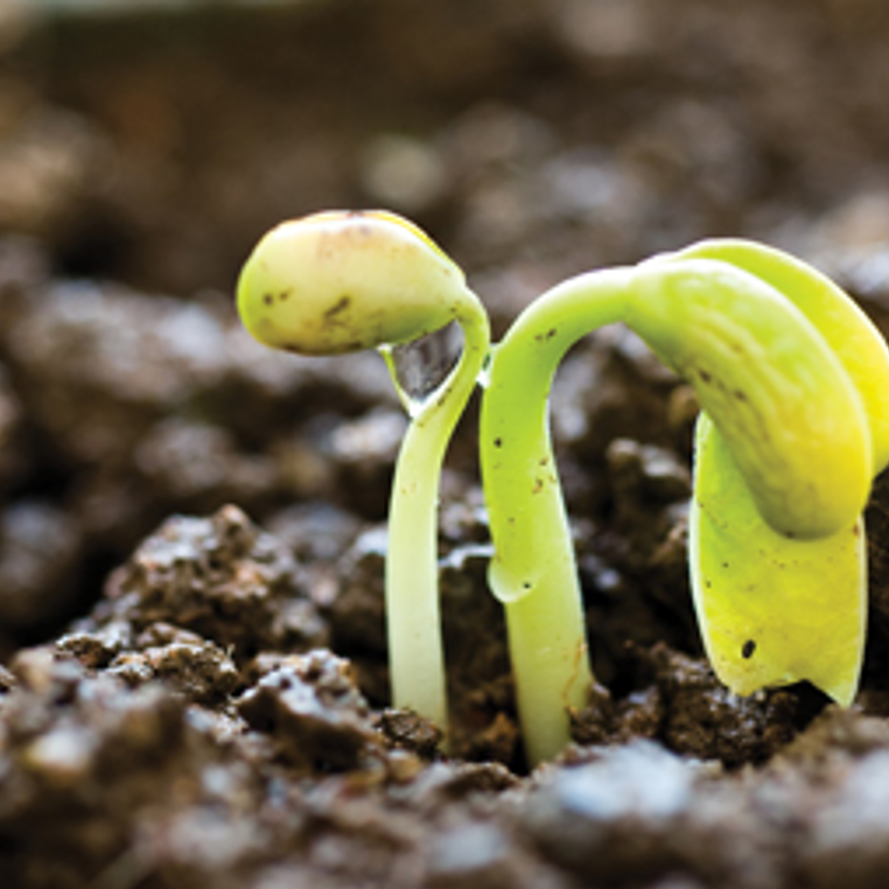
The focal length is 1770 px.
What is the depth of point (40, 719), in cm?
11.9
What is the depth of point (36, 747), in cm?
11.8
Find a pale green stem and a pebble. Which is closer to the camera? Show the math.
Pale green stem: pixel (540, 509), depth ~ 14.1 cm
Pebble: pixel (614, 813), depth ~ 11.3 cm
Compare the depths: 11.3 < 14.1
Closer to the camera: pebble
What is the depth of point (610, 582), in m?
0.163
